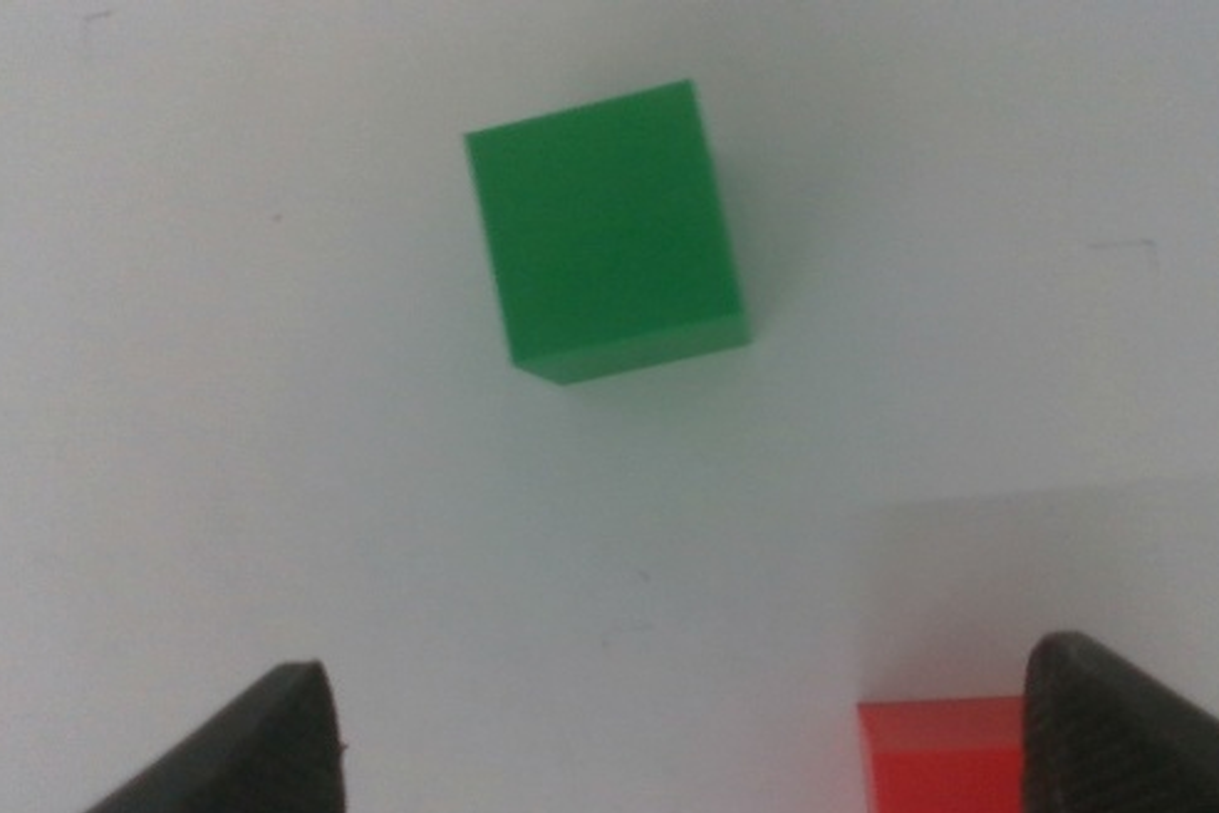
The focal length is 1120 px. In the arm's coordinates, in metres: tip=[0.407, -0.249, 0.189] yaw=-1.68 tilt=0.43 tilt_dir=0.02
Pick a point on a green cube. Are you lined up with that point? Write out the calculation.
Green cube: at (593, 174)
Where the gripper would land: (724, 608)
Offset right in the picture ≈ -0.022 m
Offset up in the picture ≈ 0.091 m
Picture right, in the arm's axes = (cos(yaw), sin(yaw)) = (cos(-1.68), sin(-1.68)) = (-0.109, -0.994)
Picture up, in the arm's axes = (-sin(yaw), cos(yaw)) = (0.994, -0.109)
Move = offset right · picture right + offset up · picture up = -0.022 · (-0.109, -0.994) + 0.091 · (0.994, -0.109) = (0.093, 0.012) m
Target = tip + move = (0.407, -0.249) + (0.093, 0.012) = (0.500, -0.237) m
Length of the move = √(0.093² + 0.012²) = 0.094 m
Lined up (within 0.02 m)? 0.094 ≥ 0.02, so no
